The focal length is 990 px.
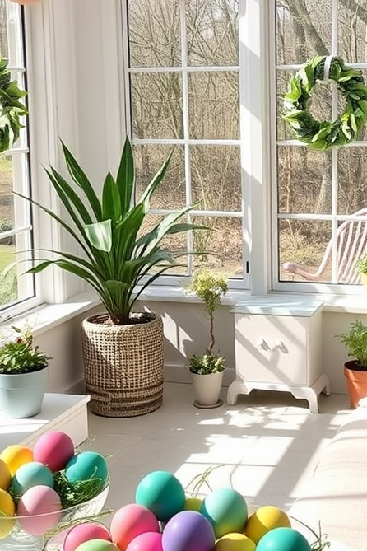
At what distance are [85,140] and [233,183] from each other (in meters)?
0.90

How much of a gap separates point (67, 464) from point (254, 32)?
3783mm

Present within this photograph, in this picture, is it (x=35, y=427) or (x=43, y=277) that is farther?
(x=43, y=277)

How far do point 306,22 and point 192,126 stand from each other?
2.82ft

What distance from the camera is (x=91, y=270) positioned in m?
5.11

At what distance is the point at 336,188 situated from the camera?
5.34 meters

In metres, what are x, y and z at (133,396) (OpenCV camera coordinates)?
(-0.25, 0.61, 5.06)

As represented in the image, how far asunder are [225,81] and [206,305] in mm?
1248

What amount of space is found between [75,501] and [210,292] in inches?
134

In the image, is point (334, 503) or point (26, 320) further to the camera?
point (26, 320)

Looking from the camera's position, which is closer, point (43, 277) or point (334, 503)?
point (334, 503)

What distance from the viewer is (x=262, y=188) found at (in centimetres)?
539

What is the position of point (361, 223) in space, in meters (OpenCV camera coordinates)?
(0.97, -0.28, 5.32)

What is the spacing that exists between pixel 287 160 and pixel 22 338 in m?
1.92

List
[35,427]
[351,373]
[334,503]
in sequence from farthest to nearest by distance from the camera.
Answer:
[351,373] > [35,427] > [334,503]

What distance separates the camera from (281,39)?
17.5 feet

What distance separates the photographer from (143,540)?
1.53m

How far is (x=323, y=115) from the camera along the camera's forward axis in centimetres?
521

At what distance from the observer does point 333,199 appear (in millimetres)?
5351

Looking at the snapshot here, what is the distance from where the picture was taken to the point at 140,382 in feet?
16.6

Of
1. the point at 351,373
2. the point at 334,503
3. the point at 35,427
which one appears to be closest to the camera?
the point at 334,503

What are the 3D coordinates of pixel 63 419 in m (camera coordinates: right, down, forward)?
(-0.50, 0.61, 4.25)

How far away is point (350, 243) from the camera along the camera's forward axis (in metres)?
5.37
